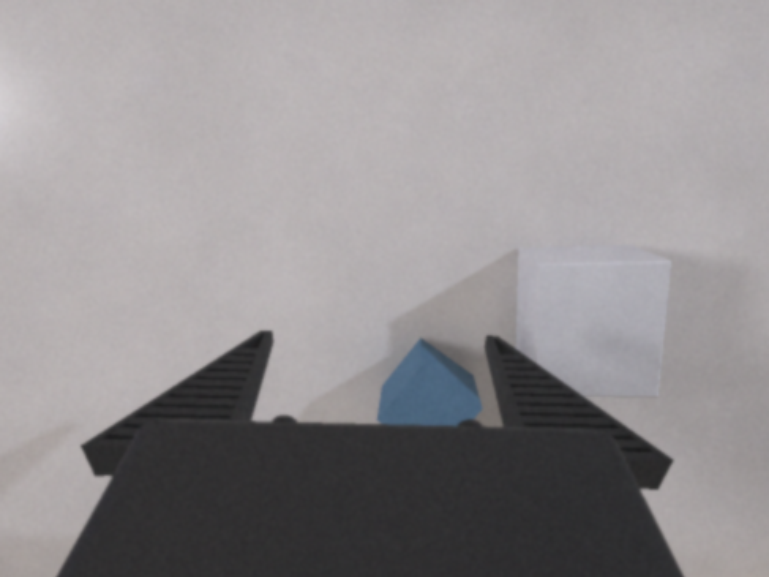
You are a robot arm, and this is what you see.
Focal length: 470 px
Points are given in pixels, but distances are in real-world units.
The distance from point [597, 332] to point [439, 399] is 6.0cm.
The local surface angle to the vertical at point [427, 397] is 90 degrees.
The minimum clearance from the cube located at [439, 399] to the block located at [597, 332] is 1.8cm.
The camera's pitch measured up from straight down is 16 degrees.
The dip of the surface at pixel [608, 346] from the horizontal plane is 0 degrees.
